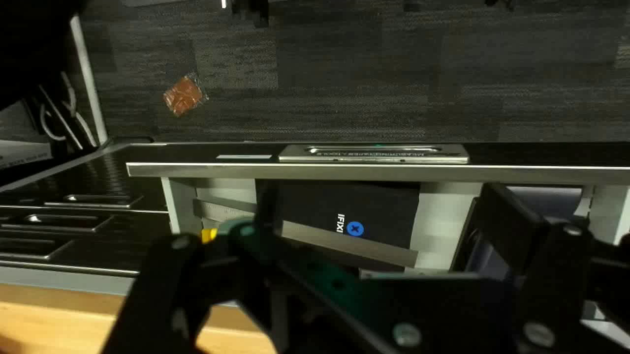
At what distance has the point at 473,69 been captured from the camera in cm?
121.0

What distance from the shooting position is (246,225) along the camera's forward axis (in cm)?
11.5

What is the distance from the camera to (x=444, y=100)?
49.58 inches

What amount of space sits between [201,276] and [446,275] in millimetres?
70

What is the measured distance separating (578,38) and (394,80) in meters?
0.565

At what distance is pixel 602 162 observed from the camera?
35.2cm

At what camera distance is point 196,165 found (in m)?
0.430

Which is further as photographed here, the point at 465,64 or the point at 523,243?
the point at 465,64

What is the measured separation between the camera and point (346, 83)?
131.8 cm

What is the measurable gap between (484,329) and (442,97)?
1286 mm

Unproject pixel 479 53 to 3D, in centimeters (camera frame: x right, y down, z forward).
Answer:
(53.6, -41.2, 119.2)

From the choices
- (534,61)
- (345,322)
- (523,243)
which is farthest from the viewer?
(534,61)

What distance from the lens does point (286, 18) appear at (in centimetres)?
129.4

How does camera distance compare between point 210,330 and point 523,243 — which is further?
point 210,330

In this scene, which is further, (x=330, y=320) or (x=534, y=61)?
(x=534, y=61)

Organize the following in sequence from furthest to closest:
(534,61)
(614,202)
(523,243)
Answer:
(534,61) → (614,202) → (523,243)

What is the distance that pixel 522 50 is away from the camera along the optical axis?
1162mm

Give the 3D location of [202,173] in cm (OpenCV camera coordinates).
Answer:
(-13.8, -0.5, 43.6)

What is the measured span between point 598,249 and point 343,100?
1.263 metres

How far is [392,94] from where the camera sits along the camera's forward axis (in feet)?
4.241

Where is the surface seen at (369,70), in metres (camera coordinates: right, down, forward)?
(0.190, -0.383, 1.285)

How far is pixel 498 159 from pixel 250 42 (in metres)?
1.173

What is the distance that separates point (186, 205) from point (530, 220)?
46.4 centimetres
